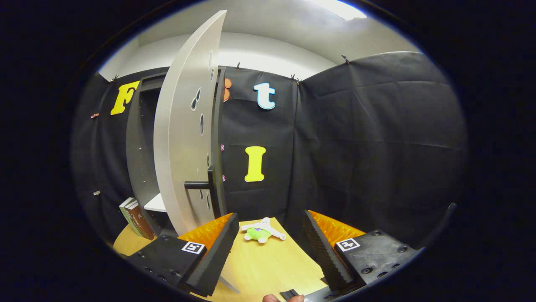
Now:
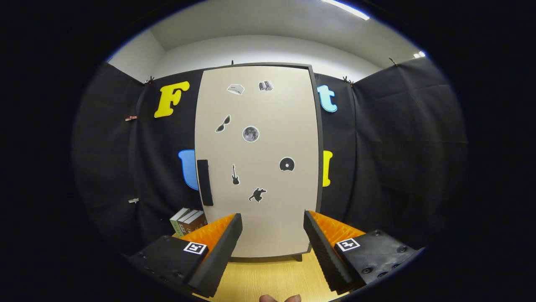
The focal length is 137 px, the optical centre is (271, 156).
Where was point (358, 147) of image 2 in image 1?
[295, 144]
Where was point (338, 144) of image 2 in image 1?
[274, 140]
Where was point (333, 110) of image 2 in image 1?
[270, 108]
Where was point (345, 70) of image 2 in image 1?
[297, 67]
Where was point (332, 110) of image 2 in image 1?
[269, 107]
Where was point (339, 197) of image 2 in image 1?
[276, 193]
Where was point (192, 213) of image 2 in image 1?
[135, 201]
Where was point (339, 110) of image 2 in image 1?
[277, 107]
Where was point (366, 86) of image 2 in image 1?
[311, 84]
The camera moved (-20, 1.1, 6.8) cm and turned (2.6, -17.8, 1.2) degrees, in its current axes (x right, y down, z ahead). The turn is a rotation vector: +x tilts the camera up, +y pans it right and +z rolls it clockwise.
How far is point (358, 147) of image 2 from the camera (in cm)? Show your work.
Match in image 1: (295, 144)
Lens distortion: too large to triangulate
Depth by eye ≈ 108.3 cm
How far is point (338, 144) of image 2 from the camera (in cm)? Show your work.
Match in image 1: (274, 140)
Lens distortion: too large to triangulate
Depth by eye ≈ 107.2 cm
